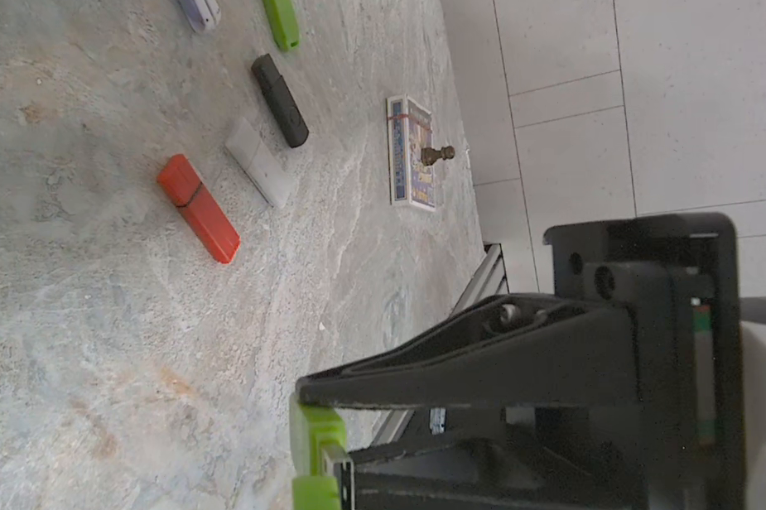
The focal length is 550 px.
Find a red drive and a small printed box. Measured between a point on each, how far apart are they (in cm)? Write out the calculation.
Red drive: at (190, 194), depth ≈ 25.3 cm
Small printed box: at (405, 116), depth ≈ 45.2 cm
Gap in the image plane ≈ 14.8 cm
Depth gap = 45.2 − 25.3 = 19.9 cm
Distance = √(gap in the image plane² + depth gap²) = √(14.8² + 19.9²) = 24.8 cm
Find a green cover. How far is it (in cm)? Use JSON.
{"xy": [316, 502], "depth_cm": 9.7}
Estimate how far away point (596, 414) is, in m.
0.137
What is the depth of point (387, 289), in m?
0.434
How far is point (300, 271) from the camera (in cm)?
33.5
